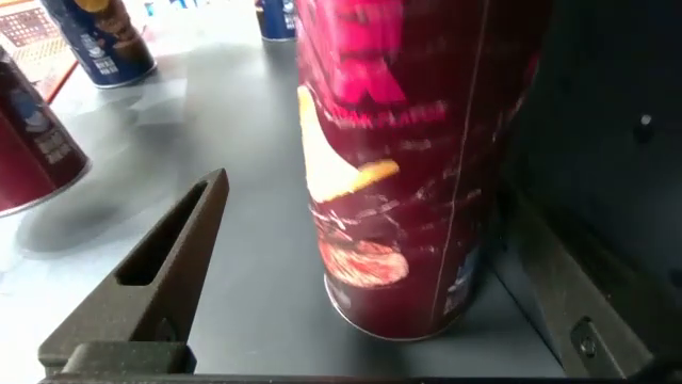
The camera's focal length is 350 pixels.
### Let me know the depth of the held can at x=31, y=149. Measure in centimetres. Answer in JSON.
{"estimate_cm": 16.9}

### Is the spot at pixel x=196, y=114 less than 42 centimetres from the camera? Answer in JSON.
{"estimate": true}

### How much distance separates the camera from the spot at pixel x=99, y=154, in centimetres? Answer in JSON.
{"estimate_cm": 27.5}

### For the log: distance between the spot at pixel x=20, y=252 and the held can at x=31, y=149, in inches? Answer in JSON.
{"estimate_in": 3.3}

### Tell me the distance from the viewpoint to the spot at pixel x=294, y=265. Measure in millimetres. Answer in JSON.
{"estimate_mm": 179}

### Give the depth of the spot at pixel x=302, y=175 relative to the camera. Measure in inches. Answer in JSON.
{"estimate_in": 8.9}

